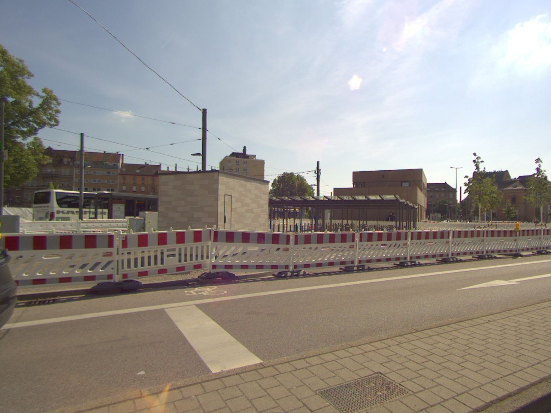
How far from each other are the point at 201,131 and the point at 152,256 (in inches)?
339

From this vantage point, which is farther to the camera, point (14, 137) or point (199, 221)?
point (14, 137)

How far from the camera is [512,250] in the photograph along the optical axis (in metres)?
13.7

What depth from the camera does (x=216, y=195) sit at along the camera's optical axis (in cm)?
1154

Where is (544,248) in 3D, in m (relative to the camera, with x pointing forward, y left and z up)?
(15.02, -12.08, -1.80)

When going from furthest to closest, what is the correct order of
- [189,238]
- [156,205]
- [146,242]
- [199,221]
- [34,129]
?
[34,129] → [156,205] → [199,221] → [189,238] → [146,242]

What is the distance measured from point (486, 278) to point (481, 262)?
2.99m

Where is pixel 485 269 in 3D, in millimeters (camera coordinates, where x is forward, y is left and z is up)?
(8993, -5638, -1631)

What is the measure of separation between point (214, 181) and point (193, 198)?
3.42ft

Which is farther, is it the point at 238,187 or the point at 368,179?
the point at 368,179

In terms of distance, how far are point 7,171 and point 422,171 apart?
5391 cm

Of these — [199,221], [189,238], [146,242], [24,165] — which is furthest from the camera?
[24,165]

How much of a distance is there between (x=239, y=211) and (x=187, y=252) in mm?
2371

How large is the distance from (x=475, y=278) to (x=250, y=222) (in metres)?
8.17

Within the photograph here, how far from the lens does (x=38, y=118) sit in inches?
1633

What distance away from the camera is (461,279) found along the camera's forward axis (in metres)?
7.57

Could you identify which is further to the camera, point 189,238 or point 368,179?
point 368,179

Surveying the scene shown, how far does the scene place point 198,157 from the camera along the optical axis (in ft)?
61.7

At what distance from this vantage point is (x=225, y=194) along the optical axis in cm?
1195

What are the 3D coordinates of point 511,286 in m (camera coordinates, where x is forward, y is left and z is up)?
(6.71, -4.73, -1.54)

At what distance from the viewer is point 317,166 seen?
3640 cm

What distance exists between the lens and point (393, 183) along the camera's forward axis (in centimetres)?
3628

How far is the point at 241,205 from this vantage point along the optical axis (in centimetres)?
1299
